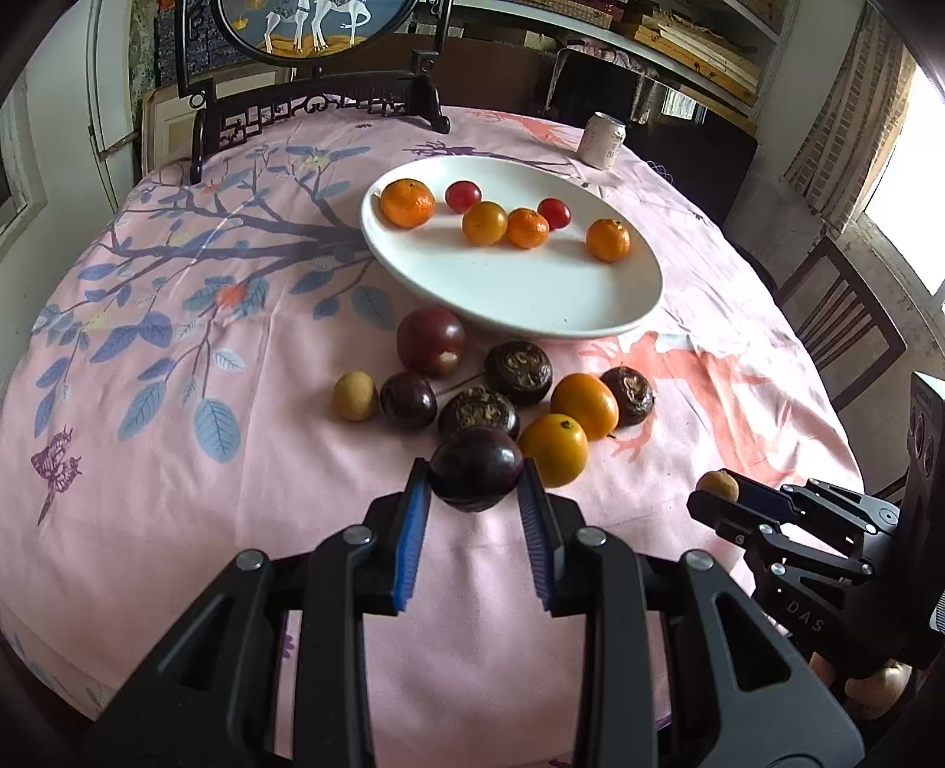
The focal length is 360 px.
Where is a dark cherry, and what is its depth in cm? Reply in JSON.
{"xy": [408, 401], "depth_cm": 17.7}
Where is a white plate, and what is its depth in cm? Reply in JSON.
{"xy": [549, 292], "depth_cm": 26.7}
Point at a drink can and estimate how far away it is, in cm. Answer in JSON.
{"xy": [602, 139], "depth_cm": 45.4}
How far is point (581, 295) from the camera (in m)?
0.273
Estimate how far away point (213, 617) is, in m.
0.047
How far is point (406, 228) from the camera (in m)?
0.275
